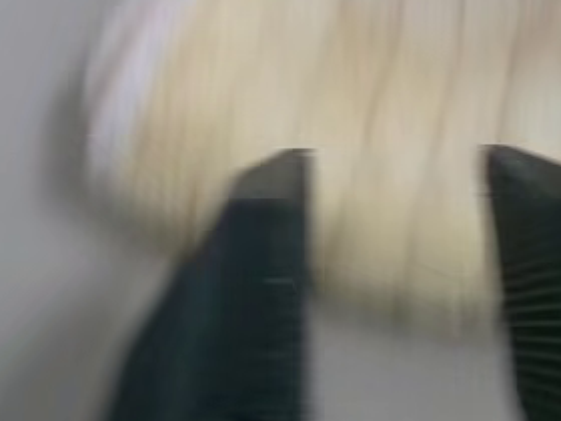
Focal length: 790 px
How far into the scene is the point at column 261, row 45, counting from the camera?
roughly 6.1 in

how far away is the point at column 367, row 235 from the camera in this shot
roughly 5.3 in

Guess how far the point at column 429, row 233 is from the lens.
roughly 5.3 in

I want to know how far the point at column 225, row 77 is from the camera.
roughly 5.9 in

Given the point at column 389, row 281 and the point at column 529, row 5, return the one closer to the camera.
the point at column 389, row 281

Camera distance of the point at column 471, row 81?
roughly 6.0 in

